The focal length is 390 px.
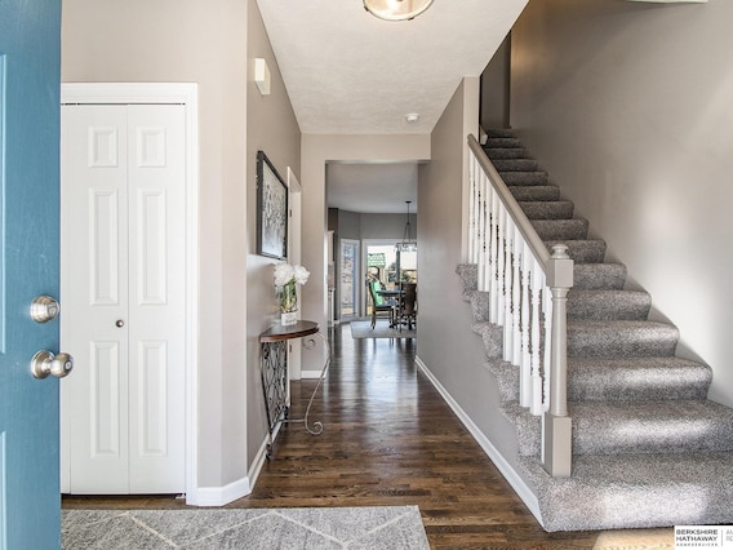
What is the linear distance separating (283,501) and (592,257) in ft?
9.25

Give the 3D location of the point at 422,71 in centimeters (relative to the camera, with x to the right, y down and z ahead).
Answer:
(43, -159, 308)

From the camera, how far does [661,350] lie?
2511mm

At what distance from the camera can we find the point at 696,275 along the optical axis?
7.75ft

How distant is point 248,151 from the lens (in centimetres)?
209

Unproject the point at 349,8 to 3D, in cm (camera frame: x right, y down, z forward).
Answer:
(-11, -158, 232)

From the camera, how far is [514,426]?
2.18 m

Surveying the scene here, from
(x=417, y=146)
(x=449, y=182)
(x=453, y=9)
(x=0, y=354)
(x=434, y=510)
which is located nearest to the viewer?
(x=0, y=354)

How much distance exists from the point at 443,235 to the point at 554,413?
2.22 m

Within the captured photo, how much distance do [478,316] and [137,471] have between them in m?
2.24

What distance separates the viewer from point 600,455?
6.78 feet

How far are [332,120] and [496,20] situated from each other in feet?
6.43

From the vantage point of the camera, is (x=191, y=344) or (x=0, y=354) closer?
(x=0, y=354)

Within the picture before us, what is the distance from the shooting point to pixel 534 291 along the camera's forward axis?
2.10 metres

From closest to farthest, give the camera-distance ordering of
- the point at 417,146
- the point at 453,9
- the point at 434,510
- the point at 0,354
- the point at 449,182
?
the point at 0,354 < the point at 434,510 < the point at 453,9 < the point at 449,182 < the point at 417,146

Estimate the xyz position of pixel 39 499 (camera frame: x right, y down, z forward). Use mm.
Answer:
(-698, 477, 816)

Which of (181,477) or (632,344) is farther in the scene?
(632,344)

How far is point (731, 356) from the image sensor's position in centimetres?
216

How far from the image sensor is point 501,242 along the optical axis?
251 centimetres

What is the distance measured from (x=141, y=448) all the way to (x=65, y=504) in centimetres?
46

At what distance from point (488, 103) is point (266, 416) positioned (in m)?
4.96

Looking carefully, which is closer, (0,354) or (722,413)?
(0,354)

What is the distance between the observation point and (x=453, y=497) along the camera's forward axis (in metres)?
2.09
